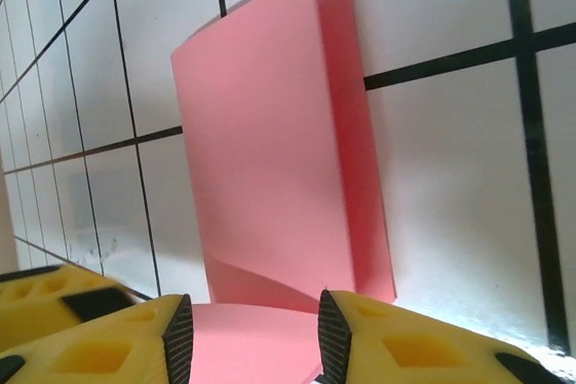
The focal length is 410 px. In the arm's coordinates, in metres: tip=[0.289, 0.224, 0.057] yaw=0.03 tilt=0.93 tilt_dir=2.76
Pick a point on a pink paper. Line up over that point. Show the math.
Pink paper: pixel (282, 238)
Spot straight below the gripper: (375, 262)
Offset right in the picture: about -0.036 m
Offset up in the picture: about 0.000 m
Picture right, in the arm's axes = (cos(yaw), sin(yaw)) = (cos(0.03), sin(0.03)) = (1.000, 0.030)
Picture up, in the arm's axes = (-sin(yaw), cos(yaw)) = (-0.030, 1.000)
Move = offset right * picture right + offset up * picture up = -0.036 * (1.000, 0.030) + 0.000 * (-0.030, 1.000) = (-0.036, -0.001) m
New position = tip + move = (0.289, 0.224) + (-0.036, -0.001) = (0.253, 0.223) m
Distance to move = sqrt((-0.036)^2 + (-0.001)^2) = 0.036 m
Lined up already (within 0.02 m)? 0.036 >= 0.02, so no
